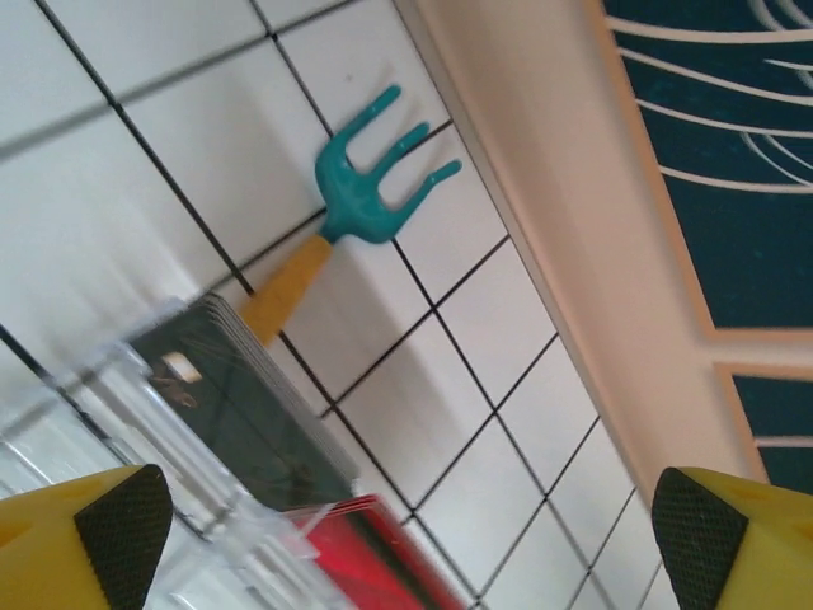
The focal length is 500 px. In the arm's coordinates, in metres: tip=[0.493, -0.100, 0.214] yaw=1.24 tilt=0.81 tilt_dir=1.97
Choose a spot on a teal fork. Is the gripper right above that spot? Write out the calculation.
Teal fork: pixel (356, 203)
Where the gripper would land: (227, 416)
Offset right in the image ≈ 0.107 m
Offset up in the image ≈ 0.108 m
Image right, in the arm's axes = (cos(yaw), sin(yaw)) = (cos(1.24), sin(1.24)) = (0.325, 0.946)
Image up, in the arm's axes = (-sin(yaw), cos(yaw)) = (-0.946, 0.325)
Move = offset right × image right + offset up × image up = 0.107 × (0.325, 0.946) + 0.108 × (-0.946, 0.325) = (-0.067, 0.136) m
Target = tip + move = (0.493, -0.100) + (-0.067, 0.136) = (0.426, 0.036) m
Length of the move = √((-0.067)² + 0.136²) = 0.152 m
Lined up (within 0.02 m)? 0.152 ≥ 0.02, so no
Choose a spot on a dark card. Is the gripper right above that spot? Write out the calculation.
Dark card: pixel (241, 408)
Where the gripper would land: (227, 416)
Offset right in the image ≈ 0.003 m
Offset up in the image ≈ 0.002 m
Image right, in the arm's axes = (cos(yaw), sin(yaw)) = (cos(1.24), sin(1.24)) = (0.325, 0.946)
Image up, in the arm's axes = (-sin(yaw), cos(yaw)) = (-0.946, 0.325)
Move = offset right × image right + offset up × image up = 0.003 × (0.325, 0.946) + 0.002 × (-0.946, 0.325) = (-0.001, 0.003) m
Target = tip + move = (0.493, -0.100) + (-0.001, 0.003) = (0.492, -0.097) m
Length of the move = √((-0.001)² + 0.003²) = 0.003 m
Lined up (within 0.02 m)? 0.003 < 0.02, so yes
